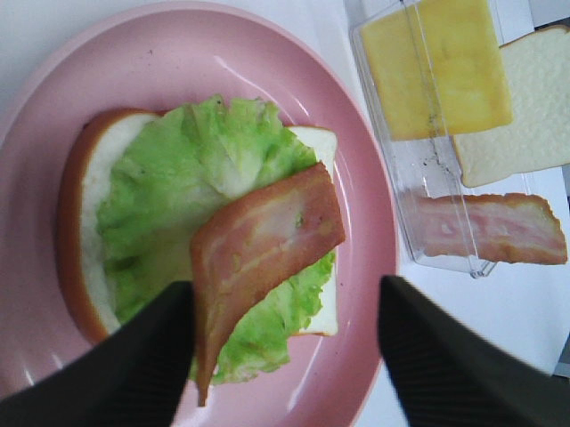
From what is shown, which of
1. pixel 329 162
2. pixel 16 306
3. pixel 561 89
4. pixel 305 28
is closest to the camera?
pixel 16 306

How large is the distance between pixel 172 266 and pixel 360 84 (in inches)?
7.82

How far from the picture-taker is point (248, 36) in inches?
7.89

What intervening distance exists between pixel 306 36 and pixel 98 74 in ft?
0.465

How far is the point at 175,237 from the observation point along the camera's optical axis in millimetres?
162

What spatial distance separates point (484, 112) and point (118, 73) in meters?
0.198

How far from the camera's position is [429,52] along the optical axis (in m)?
0.261

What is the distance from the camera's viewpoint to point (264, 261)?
18.3 cm

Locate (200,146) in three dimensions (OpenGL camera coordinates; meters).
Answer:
(-0.033, 0.019, -0.176)

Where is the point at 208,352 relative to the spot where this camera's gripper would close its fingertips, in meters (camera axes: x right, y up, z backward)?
(-0.022, -0.016, -0.012)

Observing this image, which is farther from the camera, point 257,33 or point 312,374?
point 312,374

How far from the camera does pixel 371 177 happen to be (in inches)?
9.99

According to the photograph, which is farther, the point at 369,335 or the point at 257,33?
the point at 369,335

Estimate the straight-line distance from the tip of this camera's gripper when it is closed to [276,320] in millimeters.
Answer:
80

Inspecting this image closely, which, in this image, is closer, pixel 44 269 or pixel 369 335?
pixel 44 269

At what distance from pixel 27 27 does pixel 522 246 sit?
267mm

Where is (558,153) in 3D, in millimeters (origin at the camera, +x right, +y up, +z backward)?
(209, 31, -338)

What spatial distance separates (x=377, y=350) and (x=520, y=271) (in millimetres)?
315

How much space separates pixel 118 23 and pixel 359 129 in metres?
0.135

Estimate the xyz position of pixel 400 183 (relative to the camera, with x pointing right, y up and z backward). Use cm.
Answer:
(8.3, 0.7, -31.4)

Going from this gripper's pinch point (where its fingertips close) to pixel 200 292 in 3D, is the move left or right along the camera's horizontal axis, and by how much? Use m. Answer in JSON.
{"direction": "left", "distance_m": 0.027}

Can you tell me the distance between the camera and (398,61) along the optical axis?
10.93 inches

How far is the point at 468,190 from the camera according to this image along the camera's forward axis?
39.6 cm

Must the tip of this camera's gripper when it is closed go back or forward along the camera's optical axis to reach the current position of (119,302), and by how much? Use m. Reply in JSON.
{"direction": "forward", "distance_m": 0.029}

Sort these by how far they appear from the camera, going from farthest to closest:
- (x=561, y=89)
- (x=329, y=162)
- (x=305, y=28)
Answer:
(x=561, y=89), (x=305, y=28), (x=329, y=162)

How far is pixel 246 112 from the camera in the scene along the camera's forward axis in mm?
190

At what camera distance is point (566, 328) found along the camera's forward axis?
574 mm
